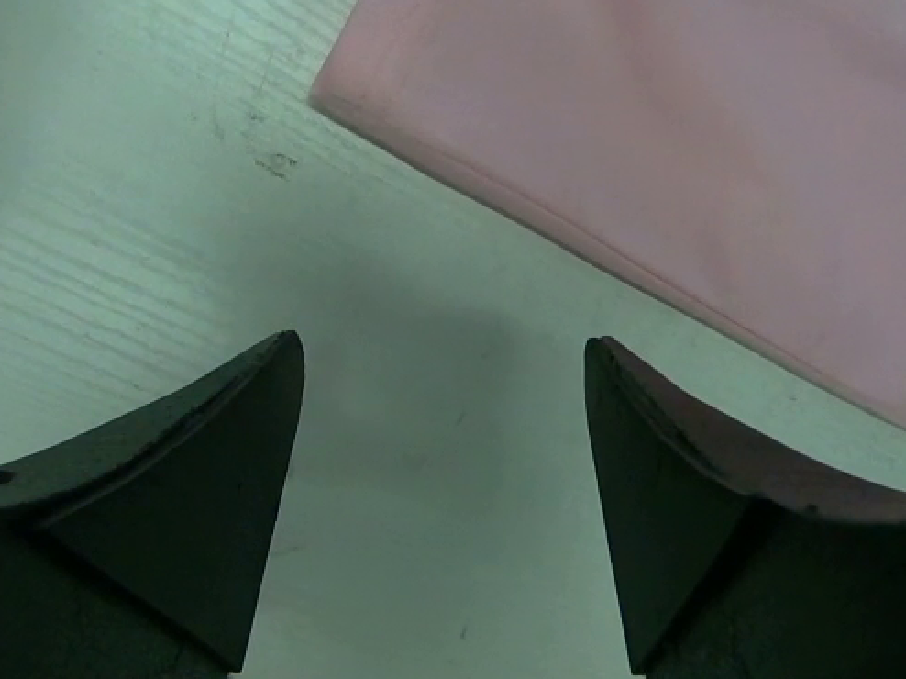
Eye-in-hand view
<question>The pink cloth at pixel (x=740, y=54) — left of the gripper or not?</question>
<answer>no</answer>
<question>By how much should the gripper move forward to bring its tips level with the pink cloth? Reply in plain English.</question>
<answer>About 93 millimeters.</answer>
